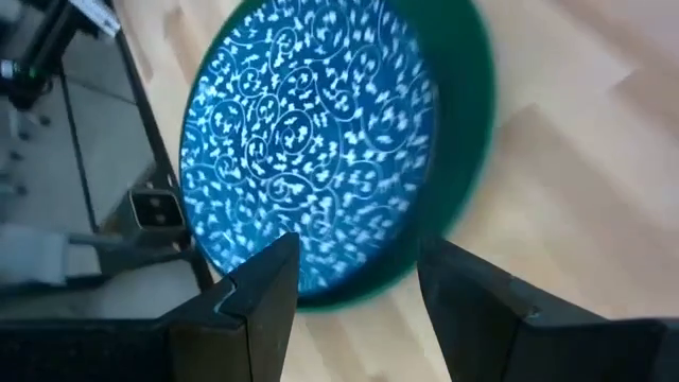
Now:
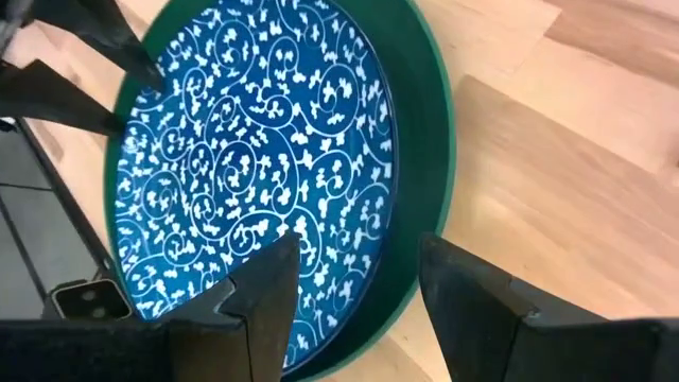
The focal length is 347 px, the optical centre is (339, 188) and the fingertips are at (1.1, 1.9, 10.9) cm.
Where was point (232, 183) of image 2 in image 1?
[287, 142]
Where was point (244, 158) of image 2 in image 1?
[303, 128]
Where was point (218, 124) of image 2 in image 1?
[292, 87]
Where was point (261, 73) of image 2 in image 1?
[343, 65]
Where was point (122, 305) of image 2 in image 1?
[178, 218]
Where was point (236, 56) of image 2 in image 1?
[328, 37]
